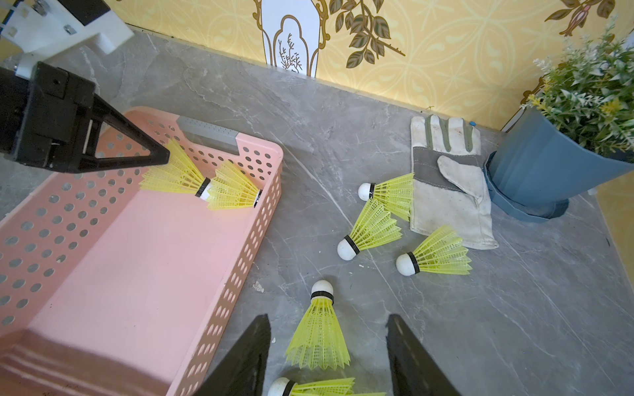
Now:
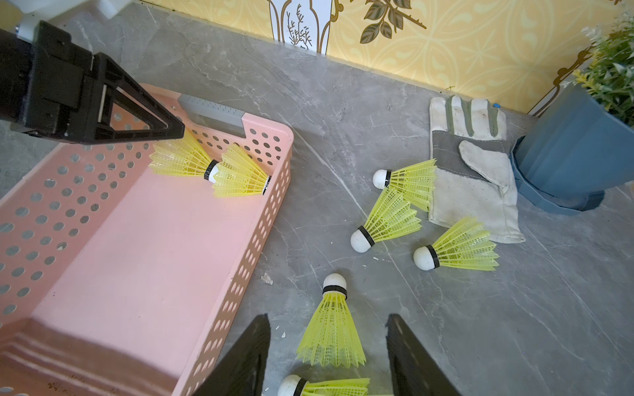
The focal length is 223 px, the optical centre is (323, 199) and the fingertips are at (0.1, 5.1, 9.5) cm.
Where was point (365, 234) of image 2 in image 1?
[350, 242]
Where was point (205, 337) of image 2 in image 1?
[198, 341]
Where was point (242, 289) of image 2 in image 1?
[235, 296]
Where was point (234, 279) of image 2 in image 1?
[227, 285]
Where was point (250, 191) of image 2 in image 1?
[241, 204]
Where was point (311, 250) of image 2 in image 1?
[300, 259]
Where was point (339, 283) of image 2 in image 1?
[326, 289]
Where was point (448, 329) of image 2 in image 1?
[429, 330]
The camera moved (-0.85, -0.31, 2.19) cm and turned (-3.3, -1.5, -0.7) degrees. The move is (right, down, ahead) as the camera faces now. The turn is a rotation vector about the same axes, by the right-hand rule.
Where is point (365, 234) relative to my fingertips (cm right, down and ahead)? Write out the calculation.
Match in image 1: (350, 242)
Lens distortion: small
Without the rotation = (350, 242) rotated by (3.3, 1.5, 0.7) degrees = (355, 229)
Parallax in x = 355 - 365 = -10 px
Pixels from centre = 355 - 323 = 32 px
Depth = (focal length * move right - pixels from centre * move ahead) / parallax = (223 * (-0.85) - 32 * 2.19) / (-10) = (-189.55 - 70.08) / (-10) = -259.63 / (-10) = 26.0 cm
Right of the camera: about 4.8 cm
Down from the camera: about 3.7 cm
From the fingertips = (right, down, depth) - fingertips = (4.8, 3.7, 26.0) - (0.1, 5.1, 9.5) = (4.7, -1.4, 16.5) cm
Between the fingers? no
